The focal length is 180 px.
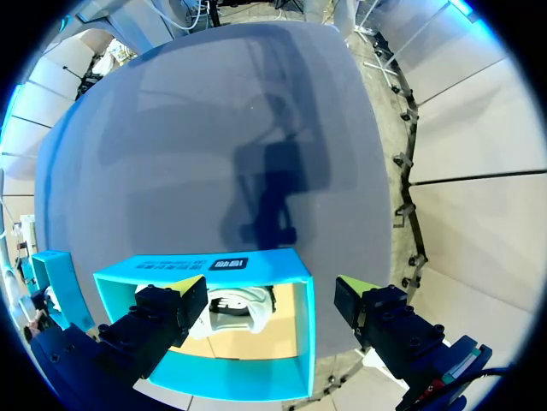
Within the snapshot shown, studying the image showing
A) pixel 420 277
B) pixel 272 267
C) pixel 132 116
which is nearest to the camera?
pixel 272 267

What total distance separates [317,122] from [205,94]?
25.4 centimetres

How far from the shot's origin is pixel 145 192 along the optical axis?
325 mm

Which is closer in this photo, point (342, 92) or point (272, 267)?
point (272, 267)

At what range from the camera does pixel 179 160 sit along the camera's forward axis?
32.6 cm

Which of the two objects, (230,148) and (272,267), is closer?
(272,267)

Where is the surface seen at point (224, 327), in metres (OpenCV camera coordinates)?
(-0.077, 0.190, 0.240)

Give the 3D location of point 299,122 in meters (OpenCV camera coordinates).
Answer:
(0.056, -0.177, 0.334)

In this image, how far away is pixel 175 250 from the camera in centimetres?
33.0

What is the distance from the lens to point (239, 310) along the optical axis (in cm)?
28.3

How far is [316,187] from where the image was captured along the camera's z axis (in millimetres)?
338

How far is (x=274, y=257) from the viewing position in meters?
0.287

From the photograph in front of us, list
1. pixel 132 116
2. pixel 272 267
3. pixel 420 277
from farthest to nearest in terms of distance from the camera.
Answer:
1. pixel 420 277
2. pixel 132 116
3. pixel 272 267

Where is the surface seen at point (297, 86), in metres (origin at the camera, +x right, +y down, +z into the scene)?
(0.055, -0.274, 0.332)

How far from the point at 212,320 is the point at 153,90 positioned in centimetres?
54.3

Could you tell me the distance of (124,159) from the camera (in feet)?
1.050

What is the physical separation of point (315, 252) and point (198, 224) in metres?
0.235

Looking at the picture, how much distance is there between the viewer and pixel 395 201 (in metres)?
1.150

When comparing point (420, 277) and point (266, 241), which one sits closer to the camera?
point (266, 241)

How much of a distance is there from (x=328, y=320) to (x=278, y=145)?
1.310ft

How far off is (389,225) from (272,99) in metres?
0.377

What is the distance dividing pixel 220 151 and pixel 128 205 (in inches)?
10.01

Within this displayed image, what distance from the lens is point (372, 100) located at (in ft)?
3.701
